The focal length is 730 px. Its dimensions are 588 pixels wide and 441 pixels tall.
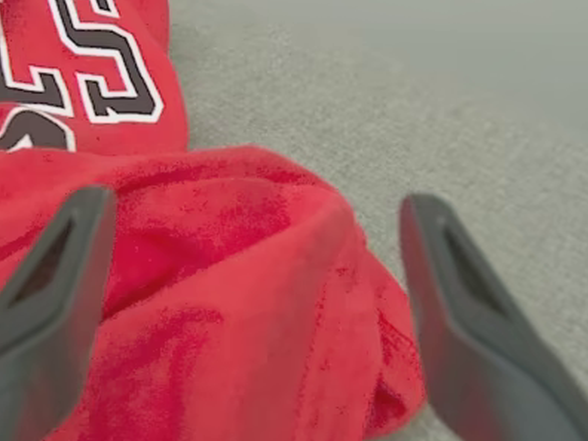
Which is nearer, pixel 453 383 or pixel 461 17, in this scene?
pixel 453 383

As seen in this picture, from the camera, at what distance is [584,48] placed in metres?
0.515

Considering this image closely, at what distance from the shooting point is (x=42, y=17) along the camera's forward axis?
229 mm

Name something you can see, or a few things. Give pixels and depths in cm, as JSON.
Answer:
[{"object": "garment", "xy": [210, 358], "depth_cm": 12.7}]

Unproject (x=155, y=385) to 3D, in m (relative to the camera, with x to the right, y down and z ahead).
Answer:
(-0.024, 0.029, 0.128)

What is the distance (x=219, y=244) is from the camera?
0.488 feet

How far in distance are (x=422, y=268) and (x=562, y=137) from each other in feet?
0.658

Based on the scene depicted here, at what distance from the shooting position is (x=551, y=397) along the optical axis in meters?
0.077

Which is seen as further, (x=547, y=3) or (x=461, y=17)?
(x=461, y=17)

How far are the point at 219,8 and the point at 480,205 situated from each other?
0.166 metres

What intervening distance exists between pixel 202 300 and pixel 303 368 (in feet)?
0.076

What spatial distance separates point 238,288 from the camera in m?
0.136

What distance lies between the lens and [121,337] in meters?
0.131

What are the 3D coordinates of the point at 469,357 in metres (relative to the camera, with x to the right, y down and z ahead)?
(0.020, 0.015, 0.084)

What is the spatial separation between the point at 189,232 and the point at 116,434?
4.1cm

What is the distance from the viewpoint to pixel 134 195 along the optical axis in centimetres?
14.6

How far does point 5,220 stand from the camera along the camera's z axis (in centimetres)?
13.4

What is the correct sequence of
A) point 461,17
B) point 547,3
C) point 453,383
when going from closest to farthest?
point 453,383 → point 547,3 → point 461,17
